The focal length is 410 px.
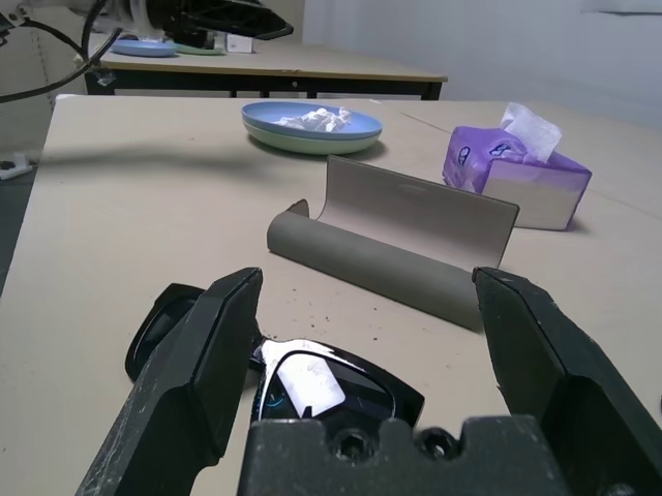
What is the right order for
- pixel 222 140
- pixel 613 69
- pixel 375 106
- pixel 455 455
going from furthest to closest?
pixel 613 69 → pixel 375 106 → pixel 222 140 → pixel 455 455

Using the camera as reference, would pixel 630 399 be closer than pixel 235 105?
Yes

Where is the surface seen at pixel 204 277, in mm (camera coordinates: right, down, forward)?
(-76, 20, 254)

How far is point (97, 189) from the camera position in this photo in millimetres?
346

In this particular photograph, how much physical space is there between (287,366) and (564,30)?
6.110 ft

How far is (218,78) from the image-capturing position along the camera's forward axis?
47.13 inches

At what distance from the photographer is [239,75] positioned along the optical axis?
1.210 meters

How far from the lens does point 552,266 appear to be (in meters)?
0.321

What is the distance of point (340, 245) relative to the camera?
26.8 centimetres

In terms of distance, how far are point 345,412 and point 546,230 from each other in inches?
12.22

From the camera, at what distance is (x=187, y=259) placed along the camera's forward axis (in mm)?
270

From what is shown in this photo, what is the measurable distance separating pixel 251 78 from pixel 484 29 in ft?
4.018

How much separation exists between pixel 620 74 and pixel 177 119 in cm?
152.9

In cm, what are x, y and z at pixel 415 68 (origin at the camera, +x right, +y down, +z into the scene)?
(35.0, -69.6, 159.9)

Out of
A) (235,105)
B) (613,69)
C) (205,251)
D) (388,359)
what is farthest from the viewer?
(613,69)

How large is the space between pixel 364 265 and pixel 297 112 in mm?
420

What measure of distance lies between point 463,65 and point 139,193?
2008 mm

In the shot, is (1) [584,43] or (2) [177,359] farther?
(1) [584,43]

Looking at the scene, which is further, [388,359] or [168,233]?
[168,233]

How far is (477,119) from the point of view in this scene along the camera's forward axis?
33.33 inches

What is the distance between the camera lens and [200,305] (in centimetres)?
9.8

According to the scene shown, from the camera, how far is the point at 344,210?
348mm

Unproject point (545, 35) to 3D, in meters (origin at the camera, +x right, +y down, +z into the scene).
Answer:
(0.868, -0.831, 1.604)
